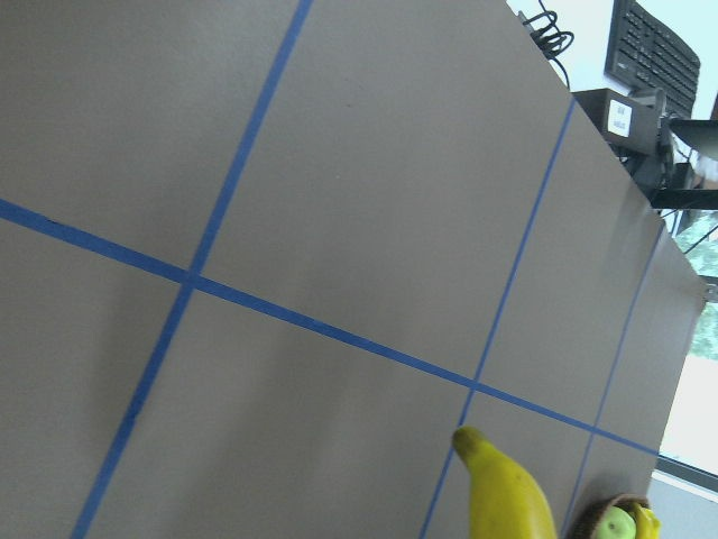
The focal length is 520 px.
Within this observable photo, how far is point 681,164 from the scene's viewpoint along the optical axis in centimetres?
121.5

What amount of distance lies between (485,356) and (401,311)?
17.3cm

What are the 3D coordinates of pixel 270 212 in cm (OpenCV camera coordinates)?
(-7.0, -4.7, 41.3)

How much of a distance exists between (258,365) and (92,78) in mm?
237

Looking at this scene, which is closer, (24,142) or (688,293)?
(24,142)

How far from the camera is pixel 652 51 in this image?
3.394 ft

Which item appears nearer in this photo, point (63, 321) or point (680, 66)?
point (63, 321)

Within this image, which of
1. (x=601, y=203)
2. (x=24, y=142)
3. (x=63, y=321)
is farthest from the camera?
(x=601, y=203)

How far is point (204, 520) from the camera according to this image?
0.41 meters

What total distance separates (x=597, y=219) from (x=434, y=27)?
43.6 centimetres

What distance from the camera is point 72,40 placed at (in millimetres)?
306

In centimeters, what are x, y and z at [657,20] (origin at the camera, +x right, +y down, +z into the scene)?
(59.7, -50.1, 103.4)

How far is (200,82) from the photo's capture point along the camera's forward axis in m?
0.36

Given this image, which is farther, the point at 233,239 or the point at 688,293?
the point at 688,293

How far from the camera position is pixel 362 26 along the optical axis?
446 mm

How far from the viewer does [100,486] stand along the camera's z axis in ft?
1.17

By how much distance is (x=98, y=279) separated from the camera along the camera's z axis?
1.099 feet

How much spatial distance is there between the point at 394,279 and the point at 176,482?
10.28 inches

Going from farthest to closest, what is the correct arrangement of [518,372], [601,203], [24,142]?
1. [601,203]
2. [518,372]
3. [24,142]

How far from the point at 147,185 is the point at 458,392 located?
1.391 feet

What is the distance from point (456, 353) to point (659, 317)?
645mm

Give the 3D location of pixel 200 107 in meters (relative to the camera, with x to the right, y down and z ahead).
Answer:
(-0.111, -0.115, 0.363)

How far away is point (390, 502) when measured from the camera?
1.846ft
